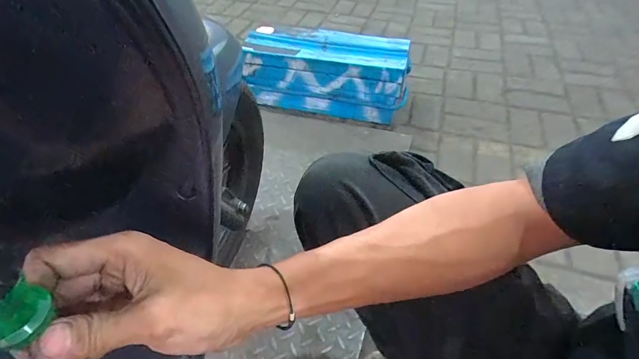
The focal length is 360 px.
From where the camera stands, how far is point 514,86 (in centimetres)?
140.5

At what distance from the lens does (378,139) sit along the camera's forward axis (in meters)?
1.17

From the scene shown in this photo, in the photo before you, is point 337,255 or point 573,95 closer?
point 337,255

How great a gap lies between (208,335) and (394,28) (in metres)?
2.04

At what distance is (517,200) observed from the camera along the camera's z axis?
30.4cm

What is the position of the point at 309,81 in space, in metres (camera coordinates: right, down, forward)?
(-0.034, -0.322, 1.174)

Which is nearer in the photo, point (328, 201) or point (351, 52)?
point (328, 201)

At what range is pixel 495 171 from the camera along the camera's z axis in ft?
3.55

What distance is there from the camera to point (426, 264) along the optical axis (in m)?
0.29

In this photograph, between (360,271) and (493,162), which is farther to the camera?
(493,162)

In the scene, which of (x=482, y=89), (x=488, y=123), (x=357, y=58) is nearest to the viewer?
(x=357, y=58)

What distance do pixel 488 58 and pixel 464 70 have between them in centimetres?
18.1

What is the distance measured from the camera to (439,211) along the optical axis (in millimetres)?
304

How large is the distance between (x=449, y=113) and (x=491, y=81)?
31.7cm

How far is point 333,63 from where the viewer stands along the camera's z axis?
3.650 feet

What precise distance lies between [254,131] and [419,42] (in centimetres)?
122.6

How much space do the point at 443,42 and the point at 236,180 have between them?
1319 mm

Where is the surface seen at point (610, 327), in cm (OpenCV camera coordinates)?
(26.6, 13.5, 32.8)

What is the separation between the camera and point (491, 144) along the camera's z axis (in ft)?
3.80

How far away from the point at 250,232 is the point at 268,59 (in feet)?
1.87

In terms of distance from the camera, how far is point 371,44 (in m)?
1.15

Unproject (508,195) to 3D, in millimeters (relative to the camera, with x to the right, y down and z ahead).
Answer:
(164, 14, 313)

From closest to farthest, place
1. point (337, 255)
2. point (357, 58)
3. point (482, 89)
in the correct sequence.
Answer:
1. point (337, 255)
2. point (357, 58)
3. point (482, 89)
